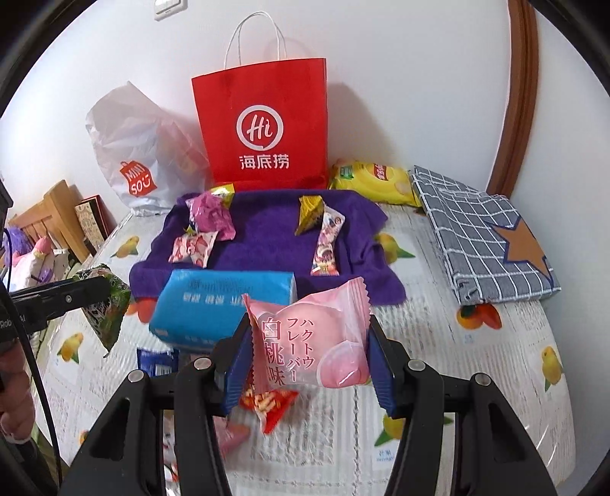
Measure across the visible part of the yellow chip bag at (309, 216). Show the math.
Actual size ≈ 5.5 cm
Opposite edges: (308, 230), (312, 195)
Apparent size = √((312 - 308)² + (230 - 195)²) = 35 px
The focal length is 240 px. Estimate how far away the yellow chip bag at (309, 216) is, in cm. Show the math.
Depth = focal length · actual size / apparent size = 240 · 5.5 / 35 = 37.7 cm
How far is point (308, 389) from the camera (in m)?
0.212
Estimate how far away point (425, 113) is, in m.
0.398
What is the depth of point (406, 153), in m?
0.470
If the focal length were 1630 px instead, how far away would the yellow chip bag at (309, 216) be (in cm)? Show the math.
Depth = focal length · actual size / apparent size = 1630 · 5.5 / 35 = 256.1 cm
